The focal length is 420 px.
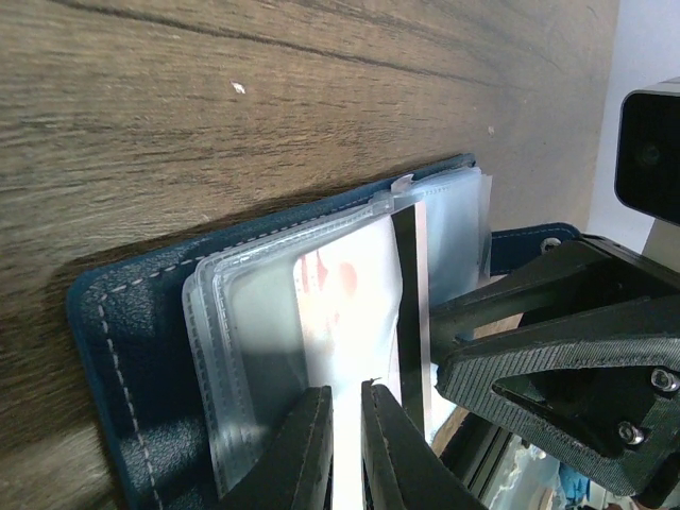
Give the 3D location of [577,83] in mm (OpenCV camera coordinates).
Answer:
(208, -156, 367)

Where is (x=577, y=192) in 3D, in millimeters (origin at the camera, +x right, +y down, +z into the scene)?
(266, -75, 471)

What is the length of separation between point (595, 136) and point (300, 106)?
1.843ft

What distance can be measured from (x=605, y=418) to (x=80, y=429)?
0.15m

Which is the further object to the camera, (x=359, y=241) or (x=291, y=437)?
(x=359, y=241)

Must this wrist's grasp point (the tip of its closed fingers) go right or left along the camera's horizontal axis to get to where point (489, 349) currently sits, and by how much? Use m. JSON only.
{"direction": "right", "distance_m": 0.041}

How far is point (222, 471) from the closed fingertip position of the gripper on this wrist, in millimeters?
29

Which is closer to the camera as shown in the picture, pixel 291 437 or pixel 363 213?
pixel 291 437

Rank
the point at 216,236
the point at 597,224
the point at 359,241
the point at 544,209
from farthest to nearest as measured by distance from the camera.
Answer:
the point at 597,224 → the point at 544,209 → the point at 359,241 → the point at 216,236

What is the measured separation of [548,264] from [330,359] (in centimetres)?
9.6

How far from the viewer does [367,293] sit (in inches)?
4.09

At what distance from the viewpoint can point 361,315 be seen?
0.340 feet

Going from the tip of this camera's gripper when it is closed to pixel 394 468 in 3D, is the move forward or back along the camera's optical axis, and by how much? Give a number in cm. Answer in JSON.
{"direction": "back", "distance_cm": 3.7}

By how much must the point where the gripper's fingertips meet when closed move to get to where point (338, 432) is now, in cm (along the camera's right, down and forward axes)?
(-0.2, 1.0, 1.2)

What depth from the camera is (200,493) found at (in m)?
0.08

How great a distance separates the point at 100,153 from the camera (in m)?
0.06

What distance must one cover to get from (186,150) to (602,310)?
0.12 meters

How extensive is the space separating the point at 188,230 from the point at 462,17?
13.7 cm

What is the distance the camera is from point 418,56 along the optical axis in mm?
131

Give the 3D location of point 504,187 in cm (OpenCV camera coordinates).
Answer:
(8.8, -3.9, 22.9)

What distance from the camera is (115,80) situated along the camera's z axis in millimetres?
60

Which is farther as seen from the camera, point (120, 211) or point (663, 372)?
point (663, 372)

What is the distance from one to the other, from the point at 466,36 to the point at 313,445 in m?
0.16

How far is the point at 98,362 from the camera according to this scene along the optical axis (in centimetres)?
6.1

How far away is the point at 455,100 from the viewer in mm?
159

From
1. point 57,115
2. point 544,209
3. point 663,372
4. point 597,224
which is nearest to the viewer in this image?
point 57,115

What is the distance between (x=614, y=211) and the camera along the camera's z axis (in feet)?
2.04
